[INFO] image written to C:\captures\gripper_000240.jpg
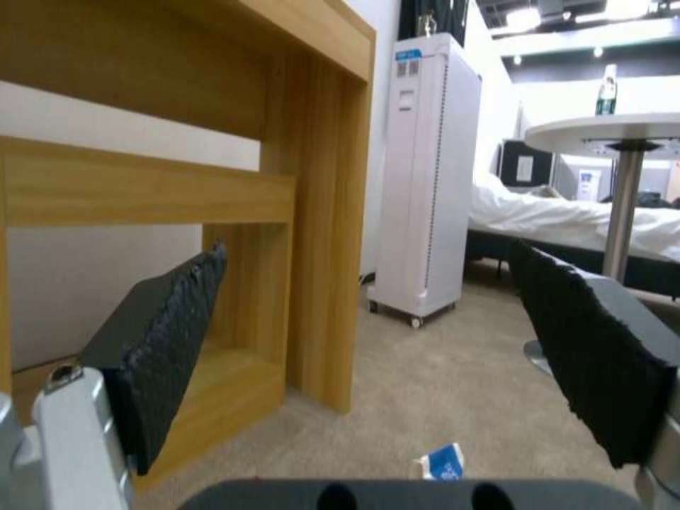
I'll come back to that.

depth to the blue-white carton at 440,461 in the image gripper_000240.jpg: 0.742 metres
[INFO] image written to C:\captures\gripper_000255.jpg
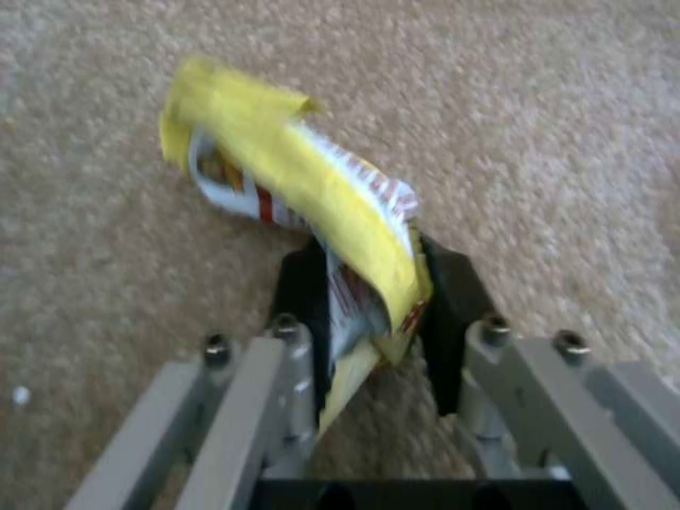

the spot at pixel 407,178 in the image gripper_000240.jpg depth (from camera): 1.589 metres
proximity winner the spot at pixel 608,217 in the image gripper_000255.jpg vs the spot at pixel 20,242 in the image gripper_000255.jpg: The spot at pixel 20,242 in the image gripper_000255.jpg
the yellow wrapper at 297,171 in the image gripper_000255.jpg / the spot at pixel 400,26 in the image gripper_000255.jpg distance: 0.119 metres
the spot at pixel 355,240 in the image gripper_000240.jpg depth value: 0.900 metres
